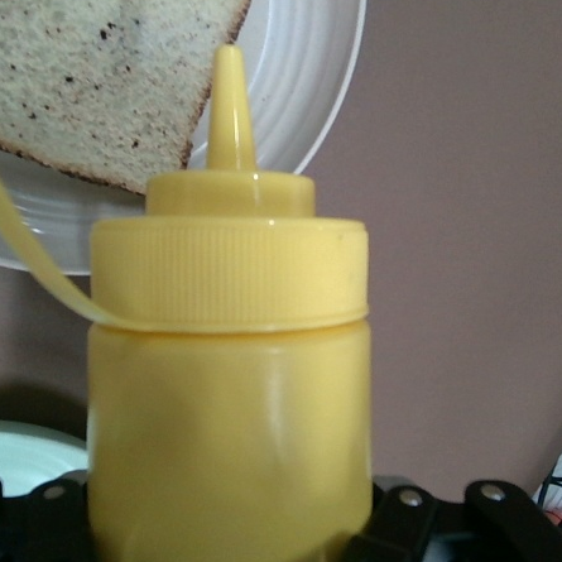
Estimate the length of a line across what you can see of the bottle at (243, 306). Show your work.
Real size ≈ 5.0 cm
Edge pixels: (104, 306), (366, 306)
Size in pixels = 366 − 104 = 262 px
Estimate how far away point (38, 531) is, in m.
0.095
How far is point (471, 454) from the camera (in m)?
0.424
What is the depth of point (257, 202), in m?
0.093
